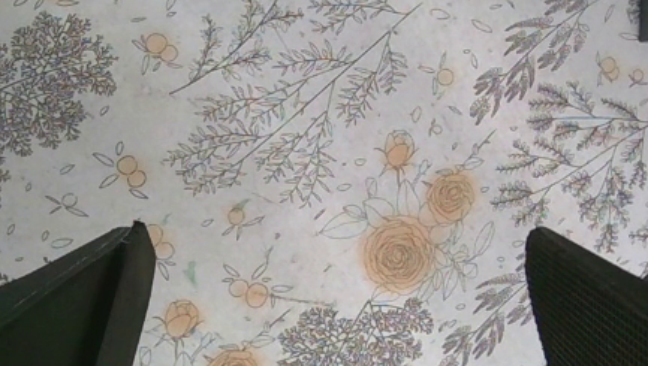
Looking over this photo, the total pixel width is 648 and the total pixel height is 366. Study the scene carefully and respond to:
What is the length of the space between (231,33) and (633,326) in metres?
0.263

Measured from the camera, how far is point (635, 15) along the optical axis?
0.360 metres

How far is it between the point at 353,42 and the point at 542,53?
0.108 meters

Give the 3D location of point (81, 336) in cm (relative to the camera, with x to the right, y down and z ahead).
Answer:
(-4.1, 2.6, 11.3)

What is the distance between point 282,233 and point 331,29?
0.108 metres

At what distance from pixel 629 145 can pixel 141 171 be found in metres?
0.271

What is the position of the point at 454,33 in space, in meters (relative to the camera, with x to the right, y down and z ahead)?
(0.070, -0.081, 0.341)

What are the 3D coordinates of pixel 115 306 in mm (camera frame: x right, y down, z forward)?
(-40, 24, 128)

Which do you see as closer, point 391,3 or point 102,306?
point 102,306

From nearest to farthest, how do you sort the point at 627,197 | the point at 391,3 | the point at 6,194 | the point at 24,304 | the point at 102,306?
the point at 24,304, the point at 102,306, the point at 6,194, the point at 391,3, the point at 627,197

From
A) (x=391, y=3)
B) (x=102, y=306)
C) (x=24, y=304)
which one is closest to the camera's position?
(x=24, y=304)

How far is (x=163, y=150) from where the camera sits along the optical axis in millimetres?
318

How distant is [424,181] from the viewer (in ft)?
1.130

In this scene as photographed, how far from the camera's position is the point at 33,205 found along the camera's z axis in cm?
31.0

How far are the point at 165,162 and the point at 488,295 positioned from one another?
0.188 m

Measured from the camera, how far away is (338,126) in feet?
1.094

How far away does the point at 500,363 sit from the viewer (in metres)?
0.362

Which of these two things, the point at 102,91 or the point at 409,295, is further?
the point at 409,295

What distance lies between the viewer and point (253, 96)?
324 mm

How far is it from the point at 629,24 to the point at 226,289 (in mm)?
269

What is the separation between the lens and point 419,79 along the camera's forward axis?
1.113 ft

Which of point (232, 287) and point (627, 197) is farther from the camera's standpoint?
point (627, 197)

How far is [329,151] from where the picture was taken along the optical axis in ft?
1.095
